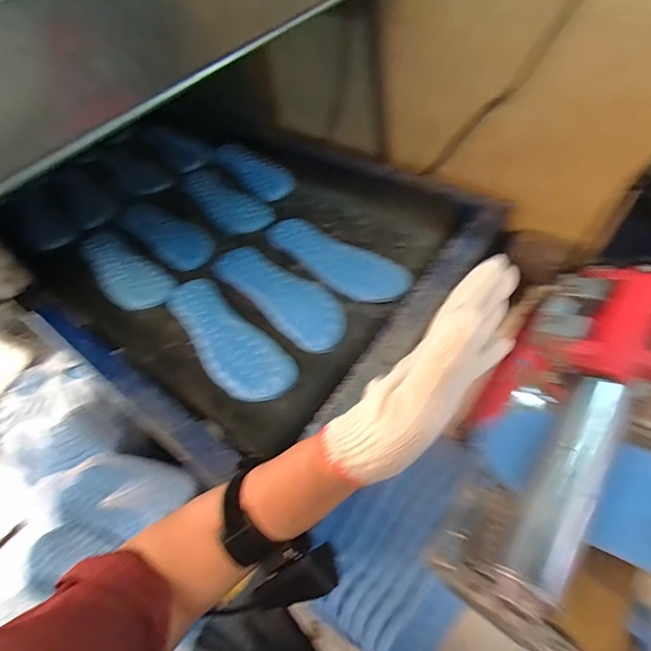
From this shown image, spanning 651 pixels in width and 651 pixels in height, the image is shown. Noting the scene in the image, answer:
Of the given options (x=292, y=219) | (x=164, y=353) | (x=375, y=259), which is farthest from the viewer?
(x=292, y=219)

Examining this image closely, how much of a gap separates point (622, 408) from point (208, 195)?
2.323 feet

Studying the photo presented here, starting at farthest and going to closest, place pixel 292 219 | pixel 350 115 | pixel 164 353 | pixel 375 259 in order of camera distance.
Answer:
pixel 350 115 → pixel 292 219 → pixel 375 259 → pixel 164 353

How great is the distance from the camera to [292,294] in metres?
0.57

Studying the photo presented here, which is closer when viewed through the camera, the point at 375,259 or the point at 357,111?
the point at 375,259

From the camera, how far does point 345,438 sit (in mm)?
245

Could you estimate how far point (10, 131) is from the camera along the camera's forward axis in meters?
0.32

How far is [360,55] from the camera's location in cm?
62.7

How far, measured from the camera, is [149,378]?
52.4 cm

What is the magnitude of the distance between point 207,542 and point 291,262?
16.44 inches

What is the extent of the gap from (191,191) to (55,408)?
1.901ft

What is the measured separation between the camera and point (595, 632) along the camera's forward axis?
0.25 metres

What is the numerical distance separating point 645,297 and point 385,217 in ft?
1.28

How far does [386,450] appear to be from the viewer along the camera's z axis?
0.23m

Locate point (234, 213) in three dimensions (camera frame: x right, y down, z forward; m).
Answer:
(-0.163, -0.200, 0.693)

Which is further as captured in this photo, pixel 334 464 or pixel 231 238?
pixel 231 238

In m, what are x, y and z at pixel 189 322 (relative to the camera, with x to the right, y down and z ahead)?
(-0.196, -0.004, 0.558)

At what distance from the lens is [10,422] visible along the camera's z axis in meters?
0.87

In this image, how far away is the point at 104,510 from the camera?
696mm

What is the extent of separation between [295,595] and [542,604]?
0.17 meters

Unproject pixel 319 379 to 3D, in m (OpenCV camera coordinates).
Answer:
(-0.008, 0.069, 0.502)

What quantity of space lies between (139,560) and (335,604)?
0.23m
